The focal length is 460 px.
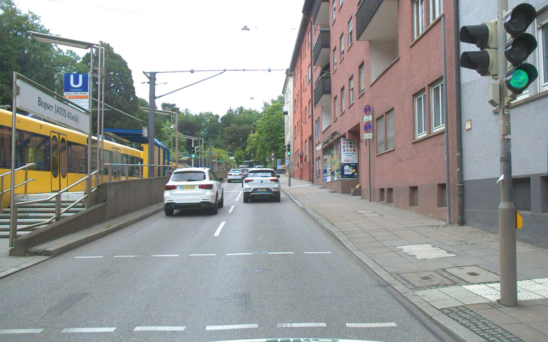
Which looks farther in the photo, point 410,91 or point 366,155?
point 366,155

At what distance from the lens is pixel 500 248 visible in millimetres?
7873

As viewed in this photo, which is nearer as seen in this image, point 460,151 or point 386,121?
point 460,151

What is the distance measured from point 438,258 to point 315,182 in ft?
93.7

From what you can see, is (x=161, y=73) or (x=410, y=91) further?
(x=161, y=73)

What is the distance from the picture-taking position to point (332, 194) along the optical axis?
80.8 ft

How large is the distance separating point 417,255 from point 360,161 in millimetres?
15611

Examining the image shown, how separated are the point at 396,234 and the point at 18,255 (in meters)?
7.45

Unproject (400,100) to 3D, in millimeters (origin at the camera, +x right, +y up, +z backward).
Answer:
(3952, 2088, -14927)

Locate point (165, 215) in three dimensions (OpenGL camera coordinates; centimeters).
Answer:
(-381, -154, -1555)

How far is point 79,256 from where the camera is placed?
8.79 metres

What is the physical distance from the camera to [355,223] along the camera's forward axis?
12.1 meters

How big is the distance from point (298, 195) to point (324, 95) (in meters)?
6.96

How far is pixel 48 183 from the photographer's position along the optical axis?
16.2 m

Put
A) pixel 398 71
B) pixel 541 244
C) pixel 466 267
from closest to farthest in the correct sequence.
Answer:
pixel 466 267 < pixel 541 244 < pixel 398 71

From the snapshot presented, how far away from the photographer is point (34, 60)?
45642 millimetres

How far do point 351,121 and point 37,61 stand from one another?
122ft

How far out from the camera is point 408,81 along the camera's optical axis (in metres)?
14.2

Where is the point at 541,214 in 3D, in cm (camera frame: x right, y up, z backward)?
(436, -73, -765)

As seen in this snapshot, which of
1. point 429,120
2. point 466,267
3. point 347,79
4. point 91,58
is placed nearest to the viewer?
point 466,267

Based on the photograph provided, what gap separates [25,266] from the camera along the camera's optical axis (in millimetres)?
7659

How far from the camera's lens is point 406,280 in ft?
20.7

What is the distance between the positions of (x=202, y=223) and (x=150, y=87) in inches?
323
